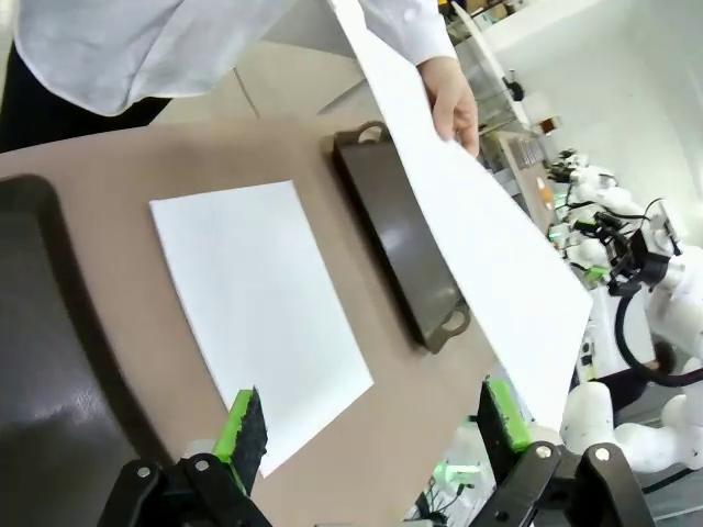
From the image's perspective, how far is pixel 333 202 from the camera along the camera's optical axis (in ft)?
1.893

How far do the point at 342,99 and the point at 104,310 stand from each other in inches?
47.30

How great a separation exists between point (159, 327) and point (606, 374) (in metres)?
2.267

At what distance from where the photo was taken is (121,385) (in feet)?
0.889

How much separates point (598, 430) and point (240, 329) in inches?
28.65

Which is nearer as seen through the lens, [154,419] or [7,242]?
[7,242]

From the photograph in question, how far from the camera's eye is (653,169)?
3.658 meters

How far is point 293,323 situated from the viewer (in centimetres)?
45.5

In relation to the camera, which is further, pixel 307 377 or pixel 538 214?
pixel 538 214

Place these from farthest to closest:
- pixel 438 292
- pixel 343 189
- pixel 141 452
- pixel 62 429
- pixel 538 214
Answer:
1. pixel 538 214
2. pixel 438 292
3. pixel 343 189
4. pixel 141 452
5. pixel 62 429

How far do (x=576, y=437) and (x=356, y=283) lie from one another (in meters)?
0.582

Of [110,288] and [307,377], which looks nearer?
[110,288]

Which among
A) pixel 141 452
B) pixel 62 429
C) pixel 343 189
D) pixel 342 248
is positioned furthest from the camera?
pixel 343 189

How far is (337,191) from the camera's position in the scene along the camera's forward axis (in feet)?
1.950

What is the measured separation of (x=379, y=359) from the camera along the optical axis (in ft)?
1.815

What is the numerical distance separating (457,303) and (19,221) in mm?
733

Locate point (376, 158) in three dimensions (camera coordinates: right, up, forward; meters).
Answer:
(0.047, 0.197, 0.703)

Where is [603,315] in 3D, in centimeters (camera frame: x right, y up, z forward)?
(150.6, -28.9, 201.9)

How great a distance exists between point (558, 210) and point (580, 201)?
0.610 meters

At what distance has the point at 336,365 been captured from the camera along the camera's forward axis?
0.485 metres

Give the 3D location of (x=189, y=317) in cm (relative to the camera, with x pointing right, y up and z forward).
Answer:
(-15.3, -4.8, 35.5)

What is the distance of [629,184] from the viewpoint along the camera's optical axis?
3873 mm

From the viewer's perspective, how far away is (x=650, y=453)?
0.645 metres
